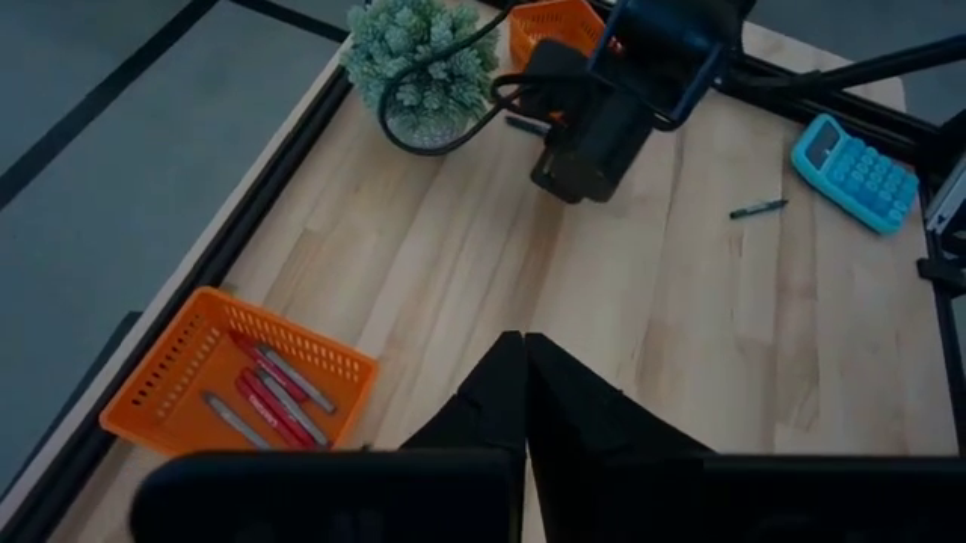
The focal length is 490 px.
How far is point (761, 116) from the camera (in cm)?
66.6
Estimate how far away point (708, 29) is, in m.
0.309
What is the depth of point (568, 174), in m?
0.392
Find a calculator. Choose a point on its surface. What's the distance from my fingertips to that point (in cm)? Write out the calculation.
Where the fingertips would meet: at (531, 361), depth ≈ 11.0 cm
Calculator: at (856, 175), depth ≈ 60.9 cm
Ahead = object depth − fingertip depth = 60.9 − 11.0 = 49.9 cm
Right of the fingertips ≈ 45.7 cm
Down from the fingertips ≈ -14.6 cm
Straight-line distance = √(ahead² + right² + down²) = √(49.9² + 45.7² + (-14.6)²) = 69.2 cm
